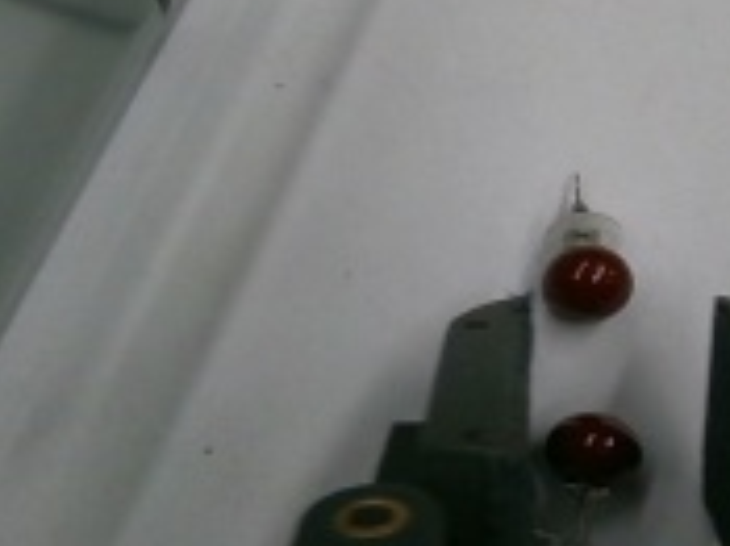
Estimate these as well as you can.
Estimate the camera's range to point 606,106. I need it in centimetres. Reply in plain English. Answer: About 12.6 centimetres from the camera.
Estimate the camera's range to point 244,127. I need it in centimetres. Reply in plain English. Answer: About 13.0 centimetres from the camera.
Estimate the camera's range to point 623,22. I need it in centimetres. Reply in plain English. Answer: About 13.0 centimetres from the camera.
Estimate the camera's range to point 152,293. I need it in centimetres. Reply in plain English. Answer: About 12.3 centimetres from the camera.
